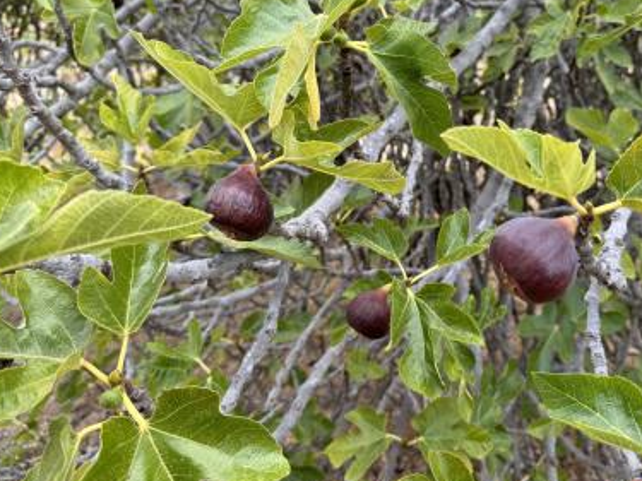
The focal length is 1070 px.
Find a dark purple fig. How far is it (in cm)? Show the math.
Position in the image: (536, 257)
Edge pixels: (493, 237), (576, 274)
Size in pixels = sqrt((576 - 493)**2 + (274 - 237)**2) = 91 px
Physical size ~ 4.5 cm
Distance from the camera = focal length * physical size / size in pixels = 1070 * 4.5 / 91 = 52.9 cm
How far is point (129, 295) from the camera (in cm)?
56.0
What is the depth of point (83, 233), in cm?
42.3
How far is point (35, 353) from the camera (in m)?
0.535
